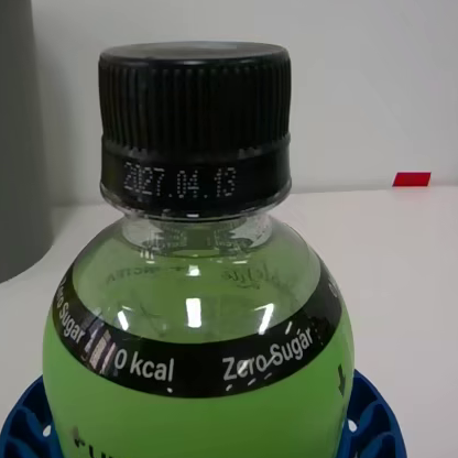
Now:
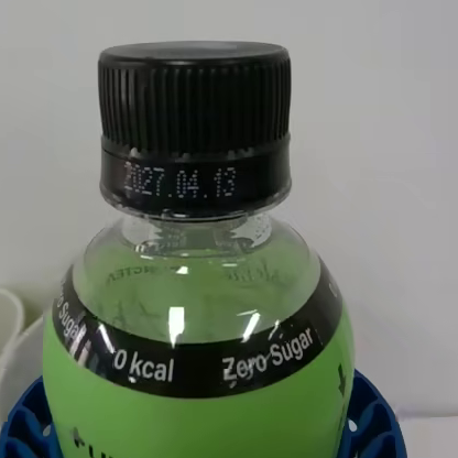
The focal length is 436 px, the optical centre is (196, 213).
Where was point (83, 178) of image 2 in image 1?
out of view
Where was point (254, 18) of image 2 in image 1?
out of view
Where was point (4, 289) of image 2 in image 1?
out of view
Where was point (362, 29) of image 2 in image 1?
out of view
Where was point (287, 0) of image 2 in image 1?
out of view
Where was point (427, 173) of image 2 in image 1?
out of view
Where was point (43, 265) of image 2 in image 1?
out of view
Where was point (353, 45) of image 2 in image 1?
out of view
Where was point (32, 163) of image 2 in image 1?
out of view
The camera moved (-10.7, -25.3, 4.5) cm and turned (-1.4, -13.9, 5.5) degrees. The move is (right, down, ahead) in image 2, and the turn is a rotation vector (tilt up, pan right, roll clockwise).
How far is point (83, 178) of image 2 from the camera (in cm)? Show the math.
Match in image 1: out of view, so can't triangulate
Depth by eye ≈ 38.1 cm
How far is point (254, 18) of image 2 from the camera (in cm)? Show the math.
Match in image 1: out of view, so can't triangulate
Depth by eye ≈ 30.1 cm
